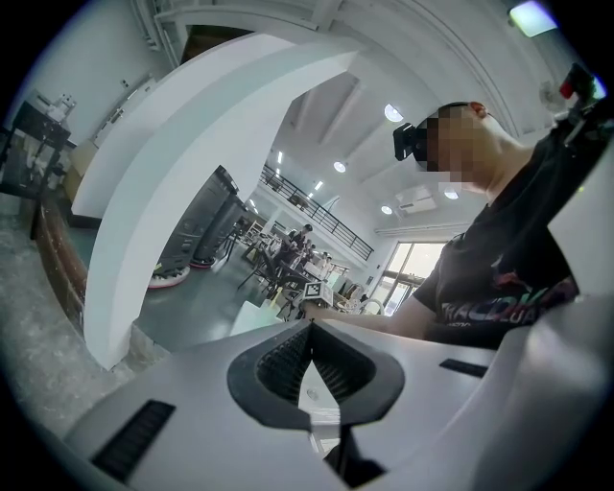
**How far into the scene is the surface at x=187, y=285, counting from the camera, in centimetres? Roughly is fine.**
About 112 centimetres.

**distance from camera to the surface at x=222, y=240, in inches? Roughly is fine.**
About 70 inches.

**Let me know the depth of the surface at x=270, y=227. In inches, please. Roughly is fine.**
About 233 inches.

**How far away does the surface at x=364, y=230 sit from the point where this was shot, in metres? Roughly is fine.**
About 6.97 metres.

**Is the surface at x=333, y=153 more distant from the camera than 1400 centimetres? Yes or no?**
No.

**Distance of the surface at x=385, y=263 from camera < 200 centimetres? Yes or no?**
No.

